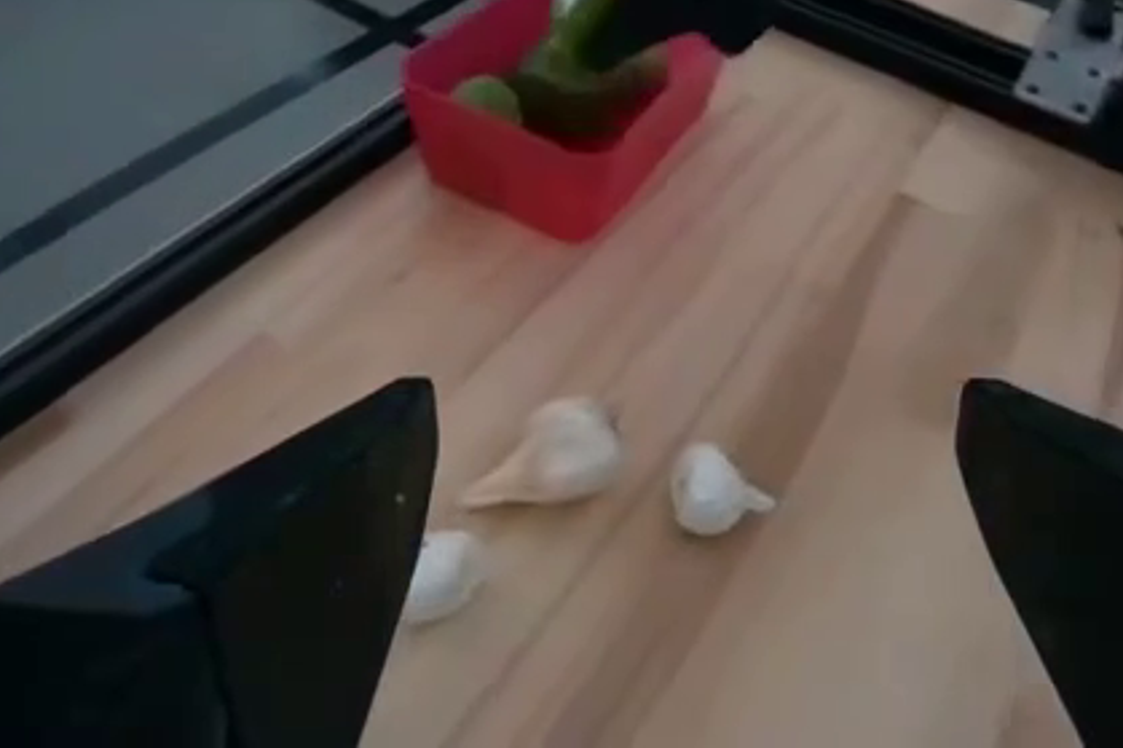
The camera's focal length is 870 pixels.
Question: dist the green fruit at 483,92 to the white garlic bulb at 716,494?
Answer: About 0.238 m

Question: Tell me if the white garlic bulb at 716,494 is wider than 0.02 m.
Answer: Yes

